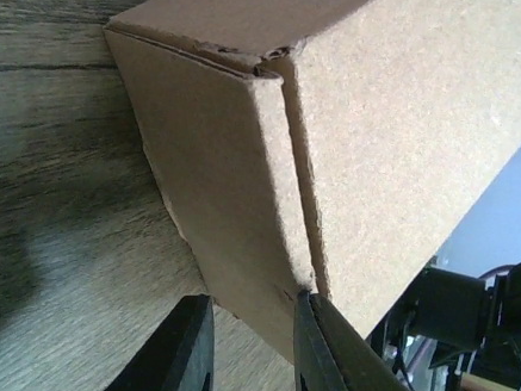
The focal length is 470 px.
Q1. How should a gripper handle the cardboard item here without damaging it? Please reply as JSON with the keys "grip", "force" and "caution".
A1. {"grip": "close the fingers on opposite flat sides or across a narrow edge", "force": "gentle to moderate, just enough to stop it slipping", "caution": "avoid crushing the cardboard or catching a finger in the open seams"}

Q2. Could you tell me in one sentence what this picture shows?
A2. A brown cardboard box is seen close up and at a tilt over a wood-grained surface, with two dark gripper fingers at the bottom edge and some black equipment and cables at the lower right.

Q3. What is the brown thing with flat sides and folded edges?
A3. It is a cardboard box.

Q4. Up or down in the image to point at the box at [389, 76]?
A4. up

